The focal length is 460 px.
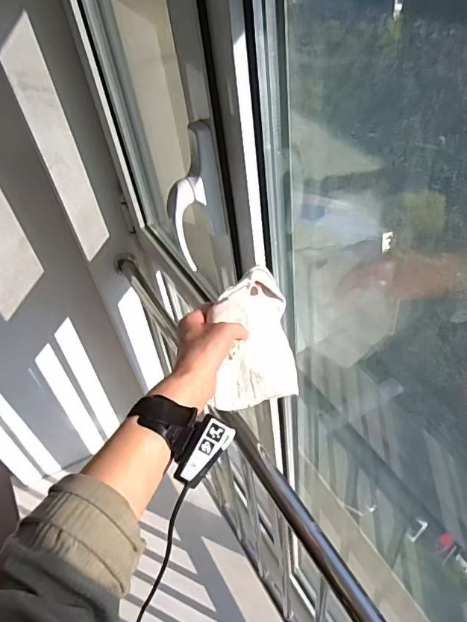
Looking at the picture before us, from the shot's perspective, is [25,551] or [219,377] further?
[219,377]

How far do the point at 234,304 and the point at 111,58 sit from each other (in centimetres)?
61.0

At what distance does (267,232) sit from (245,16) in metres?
0.202

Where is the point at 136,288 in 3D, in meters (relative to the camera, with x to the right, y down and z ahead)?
(-0.235, -0.044, 1.190)

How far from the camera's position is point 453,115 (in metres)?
0.303

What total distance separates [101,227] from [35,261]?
0.260 metres

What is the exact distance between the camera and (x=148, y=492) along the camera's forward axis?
0.397m

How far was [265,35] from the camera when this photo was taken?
44.0cm

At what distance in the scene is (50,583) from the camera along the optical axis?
31.2 cm

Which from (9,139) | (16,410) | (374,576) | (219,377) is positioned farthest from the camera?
(16,410)

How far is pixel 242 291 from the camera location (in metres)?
0.533

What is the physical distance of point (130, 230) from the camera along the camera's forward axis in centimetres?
118.3

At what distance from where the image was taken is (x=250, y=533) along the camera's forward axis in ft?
4.090

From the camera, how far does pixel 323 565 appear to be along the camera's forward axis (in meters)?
0.589

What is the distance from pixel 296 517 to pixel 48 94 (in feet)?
2.956

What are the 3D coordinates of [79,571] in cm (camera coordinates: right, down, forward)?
(-11.4, 19.5, 32.7)

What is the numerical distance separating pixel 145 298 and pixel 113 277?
4.11 inches

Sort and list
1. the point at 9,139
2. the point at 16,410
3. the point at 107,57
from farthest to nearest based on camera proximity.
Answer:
1. the point at 16,410
2. the point at 9,139
3. the point at 107,57

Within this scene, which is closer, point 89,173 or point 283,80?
point 283,80

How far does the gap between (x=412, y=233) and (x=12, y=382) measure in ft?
4.216

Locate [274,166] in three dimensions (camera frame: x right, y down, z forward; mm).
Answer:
(46, -149, 512)

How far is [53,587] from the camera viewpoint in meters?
0.312
